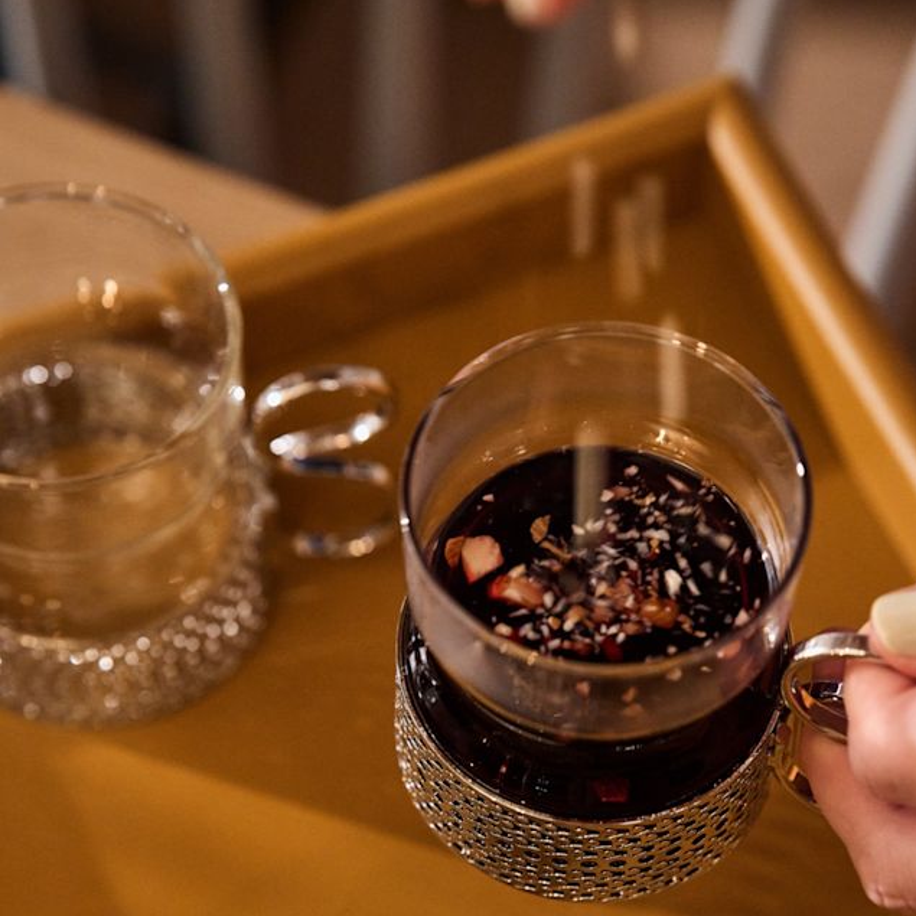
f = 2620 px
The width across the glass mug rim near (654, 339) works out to 7.6 cm.
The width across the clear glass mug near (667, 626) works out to 8.6 cm.
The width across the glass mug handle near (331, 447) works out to 3.0 cm.
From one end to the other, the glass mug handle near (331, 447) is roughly 4.4 cm.
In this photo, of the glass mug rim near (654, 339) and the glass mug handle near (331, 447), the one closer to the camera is the glass mug rim.
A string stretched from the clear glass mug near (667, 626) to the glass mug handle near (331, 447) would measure 14.6 cm.
